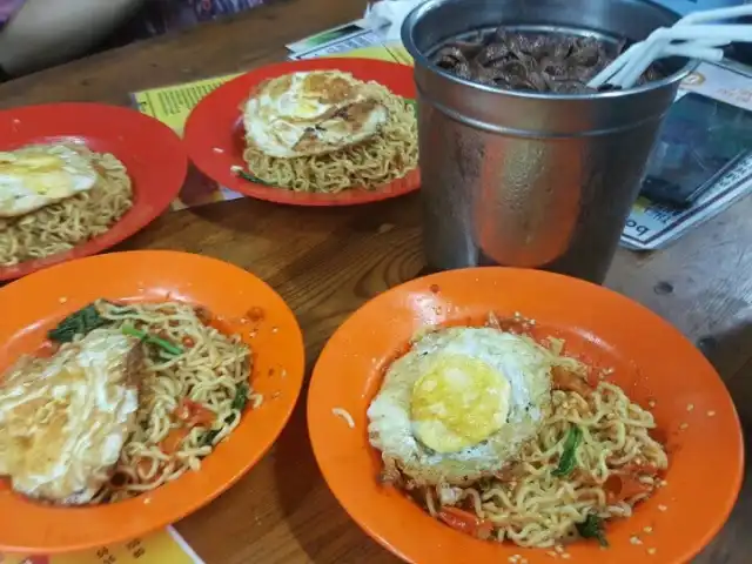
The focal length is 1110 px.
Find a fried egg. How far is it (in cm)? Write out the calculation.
Location: (460, 404)
Endpoints: (375, 447), (549, 357)
Size in pixels = √((549 - 375)² + (447 - 357)²) = 196 px
Real size ≈ 9.7 cm
Distance = focal length × real size / size in pixels = 1110 × 9.7 / 196 = 54.9 cm
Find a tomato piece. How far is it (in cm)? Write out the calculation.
Location: (465, 522)
Endpoints: (438, 511), (492, 531)
Size in pixels = √((492 - 438)² + (531 - 511)²) = 58 px
Real size ≈ 2.7 cm
Distance = focal length × real size / size in pixels = 1110 × 2.7 / 58 = 51.7 cm
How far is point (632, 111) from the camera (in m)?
0.556
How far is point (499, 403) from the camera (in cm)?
55.1
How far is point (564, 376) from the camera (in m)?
0.587
